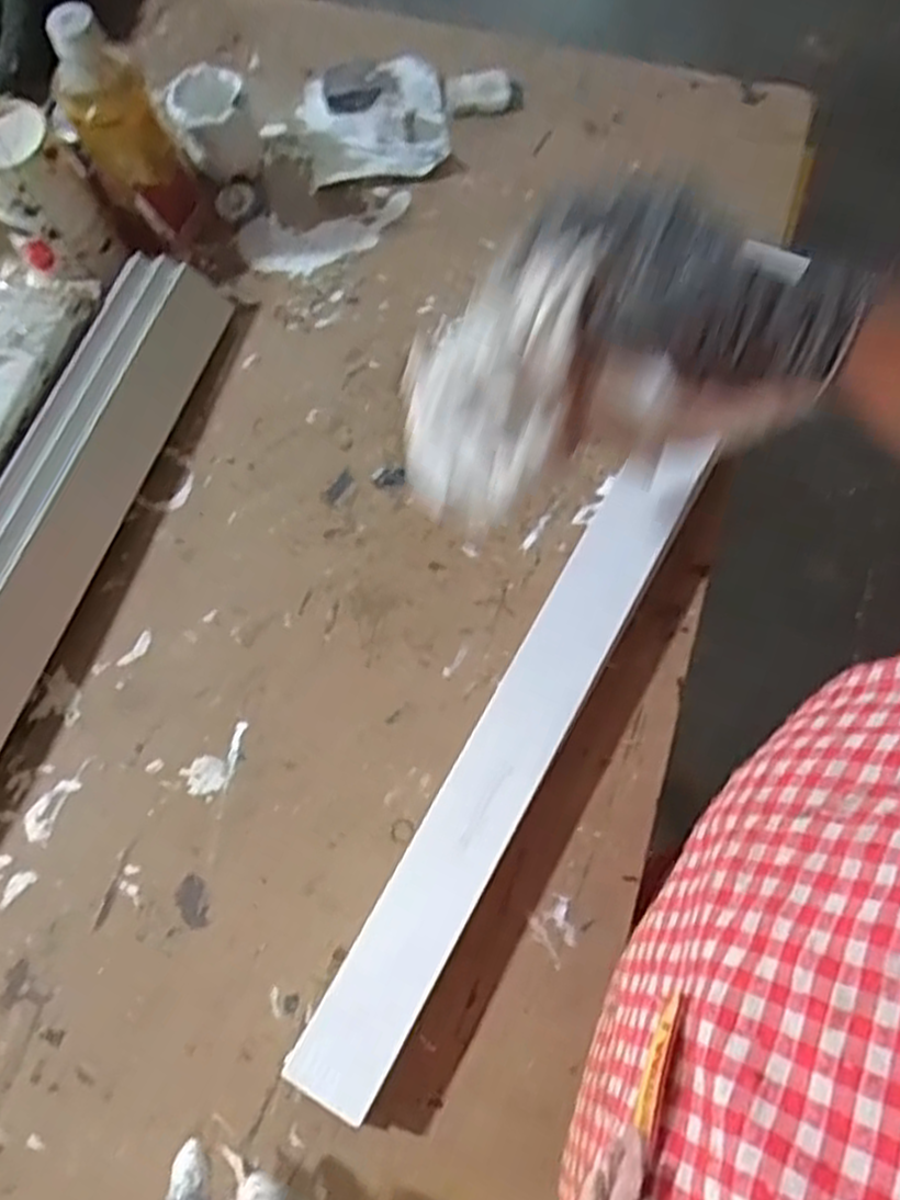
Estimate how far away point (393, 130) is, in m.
0.728
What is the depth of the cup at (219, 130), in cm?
71.3
